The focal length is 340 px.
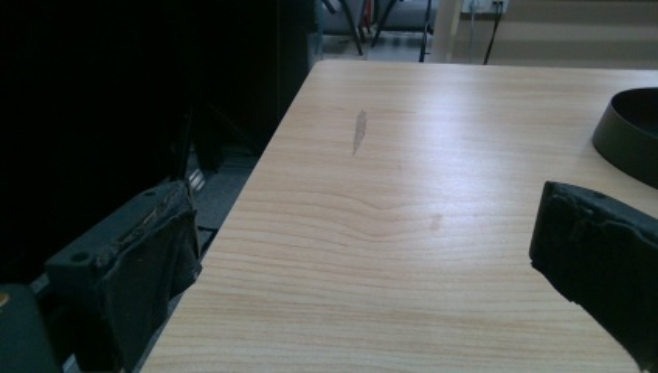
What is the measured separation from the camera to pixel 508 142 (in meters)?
0.289

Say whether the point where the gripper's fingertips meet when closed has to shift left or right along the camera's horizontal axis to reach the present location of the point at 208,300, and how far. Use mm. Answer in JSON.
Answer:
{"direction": "left", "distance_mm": 65}

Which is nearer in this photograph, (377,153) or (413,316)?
(413,316)

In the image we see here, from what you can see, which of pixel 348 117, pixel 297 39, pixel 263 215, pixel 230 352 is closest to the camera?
pixel 230 352

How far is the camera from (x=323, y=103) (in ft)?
1.177

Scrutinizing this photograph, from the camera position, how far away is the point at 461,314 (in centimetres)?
15.0

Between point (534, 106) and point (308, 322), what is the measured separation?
0.348 m

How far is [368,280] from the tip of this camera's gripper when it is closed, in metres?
0.070

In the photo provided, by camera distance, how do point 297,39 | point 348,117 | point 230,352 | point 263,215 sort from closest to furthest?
point 230,352, point 263,215, point 348,117, point 297,39

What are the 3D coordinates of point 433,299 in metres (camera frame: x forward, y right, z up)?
(0.156, 0.049, -0.052)

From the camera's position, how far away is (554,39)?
1220 mm

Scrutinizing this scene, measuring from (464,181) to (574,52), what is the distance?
53.55 inches

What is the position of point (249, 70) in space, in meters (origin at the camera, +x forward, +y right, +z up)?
(1.177, -0.281, 0.406)

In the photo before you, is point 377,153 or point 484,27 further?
point 484,27

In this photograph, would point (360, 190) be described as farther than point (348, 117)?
No

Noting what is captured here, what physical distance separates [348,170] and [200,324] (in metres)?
0.144

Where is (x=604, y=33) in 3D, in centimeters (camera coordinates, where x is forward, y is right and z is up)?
(117.1, 96.4, 53.7)

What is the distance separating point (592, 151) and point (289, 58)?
42.91 inches

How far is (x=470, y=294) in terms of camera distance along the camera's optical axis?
0.159 metres

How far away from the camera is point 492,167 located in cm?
25.4

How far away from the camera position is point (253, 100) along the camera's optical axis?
123.4 cm

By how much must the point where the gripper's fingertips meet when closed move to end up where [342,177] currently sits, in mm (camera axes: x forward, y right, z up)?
(128, -1, 8)

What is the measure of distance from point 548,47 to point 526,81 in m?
1.045

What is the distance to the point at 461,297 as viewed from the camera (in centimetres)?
15.7

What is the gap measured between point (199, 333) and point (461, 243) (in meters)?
0.140

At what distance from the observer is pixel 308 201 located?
8.52 inches

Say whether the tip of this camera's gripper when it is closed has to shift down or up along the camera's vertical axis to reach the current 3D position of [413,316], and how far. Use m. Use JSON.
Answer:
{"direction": "down", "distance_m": 0.055}
